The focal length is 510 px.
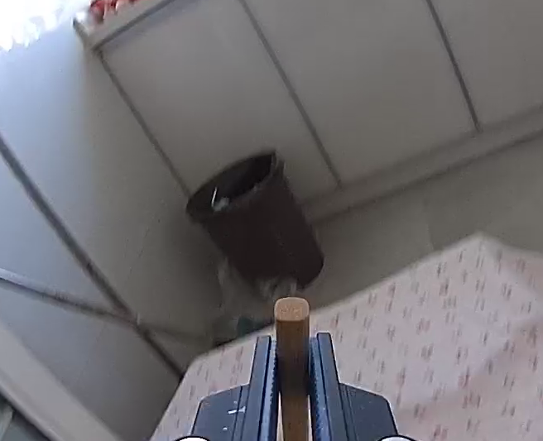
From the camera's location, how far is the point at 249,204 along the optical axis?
1.10m

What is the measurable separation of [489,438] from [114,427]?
2.139ft

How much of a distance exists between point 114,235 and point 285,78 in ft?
1.83

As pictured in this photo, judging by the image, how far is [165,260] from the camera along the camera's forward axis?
1.21m

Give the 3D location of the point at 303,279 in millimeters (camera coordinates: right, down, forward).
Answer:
(76, 141, 1223)

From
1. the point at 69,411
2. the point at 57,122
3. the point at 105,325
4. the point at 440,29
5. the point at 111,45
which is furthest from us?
the point at 111,45

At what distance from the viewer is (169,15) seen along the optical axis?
117.5 centimetres

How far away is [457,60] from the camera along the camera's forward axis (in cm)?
116.1

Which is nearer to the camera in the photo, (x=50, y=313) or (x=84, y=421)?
(x=84, y=421)

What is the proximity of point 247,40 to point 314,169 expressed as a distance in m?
0.39

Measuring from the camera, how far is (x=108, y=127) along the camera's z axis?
1.19 m

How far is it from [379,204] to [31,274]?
0.93 metres

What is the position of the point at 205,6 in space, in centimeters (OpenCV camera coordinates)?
(-16.3, -51.9, 115.6)

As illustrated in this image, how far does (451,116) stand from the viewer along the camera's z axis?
48.94 inches

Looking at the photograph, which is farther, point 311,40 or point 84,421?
point 311,40

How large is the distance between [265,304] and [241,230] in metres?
0.18

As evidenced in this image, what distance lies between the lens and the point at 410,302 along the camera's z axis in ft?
2.06

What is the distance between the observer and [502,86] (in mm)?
1182

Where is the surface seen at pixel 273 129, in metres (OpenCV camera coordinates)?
(0.005, -0.235, 1.308)

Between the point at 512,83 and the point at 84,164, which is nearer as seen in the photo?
the point at 84,164

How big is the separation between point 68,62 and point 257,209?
57.9 cm

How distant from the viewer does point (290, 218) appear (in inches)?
46.59

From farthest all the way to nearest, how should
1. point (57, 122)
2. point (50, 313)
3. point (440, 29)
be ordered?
point (440, 29) → point (57, 122) → point (50, 313)
